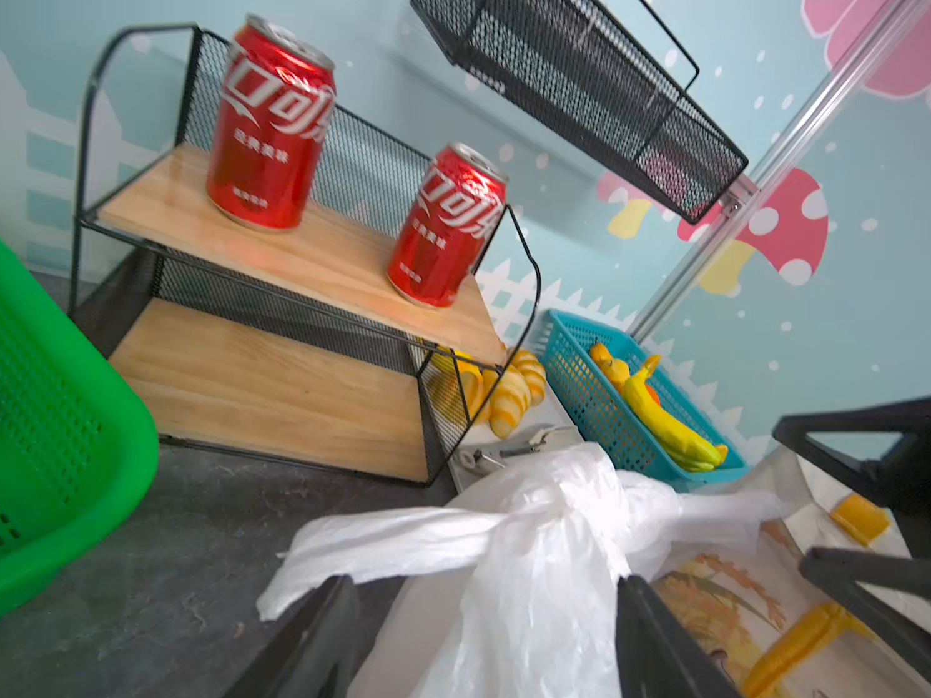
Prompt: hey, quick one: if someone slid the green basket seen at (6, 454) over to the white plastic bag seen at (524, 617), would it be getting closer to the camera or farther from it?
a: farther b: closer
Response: b: closer

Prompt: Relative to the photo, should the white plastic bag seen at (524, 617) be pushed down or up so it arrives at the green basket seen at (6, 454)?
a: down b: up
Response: b: up

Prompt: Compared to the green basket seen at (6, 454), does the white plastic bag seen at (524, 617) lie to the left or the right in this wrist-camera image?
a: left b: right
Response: b: right

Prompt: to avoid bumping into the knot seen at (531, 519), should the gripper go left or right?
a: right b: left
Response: b: left

